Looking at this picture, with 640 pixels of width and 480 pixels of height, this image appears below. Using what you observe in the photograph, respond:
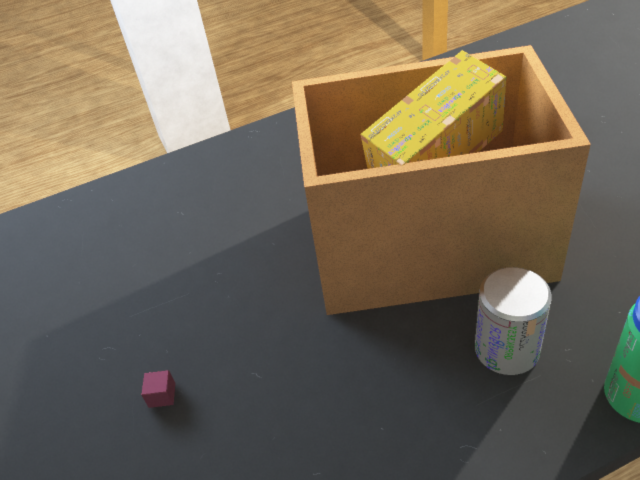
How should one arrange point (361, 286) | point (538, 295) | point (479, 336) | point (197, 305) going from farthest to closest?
1. point (197, 305)
2. point (361, 286)
3. point (479, 336)
4. point (538, 295)

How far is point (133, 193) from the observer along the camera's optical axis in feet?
3.535

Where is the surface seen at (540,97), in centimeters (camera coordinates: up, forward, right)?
(16.7, 79.7, 25.8)

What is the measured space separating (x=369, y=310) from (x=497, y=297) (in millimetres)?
194

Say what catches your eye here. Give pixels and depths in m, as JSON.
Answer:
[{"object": "box", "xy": [440, 116], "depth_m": 0.738}]

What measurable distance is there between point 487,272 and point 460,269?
0.036m

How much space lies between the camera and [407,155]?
0.720 meters

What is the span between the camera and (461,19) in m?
3.050

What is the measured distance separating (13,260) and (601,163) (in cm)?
87.9

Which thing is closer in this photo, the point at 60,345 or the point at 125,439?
the point at 125,439

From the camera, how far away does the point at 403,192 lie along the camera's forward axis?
72.8cm

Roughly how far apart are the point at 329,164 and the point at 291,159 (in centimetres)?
17.1

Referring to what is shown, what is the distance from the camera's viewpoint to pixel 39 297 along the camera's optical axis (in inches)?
37.22

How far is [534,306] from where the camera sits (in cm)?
70.6

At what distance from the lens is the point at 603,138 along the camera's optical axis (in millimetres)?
1041

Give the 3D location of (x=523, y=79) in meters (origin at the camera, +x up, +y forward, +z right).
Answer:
(0.201, 0.850, 0.254)

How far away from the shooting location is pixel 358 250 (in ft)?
2.581

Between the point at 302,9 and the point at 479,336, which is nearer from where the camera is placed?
the point at 479,336
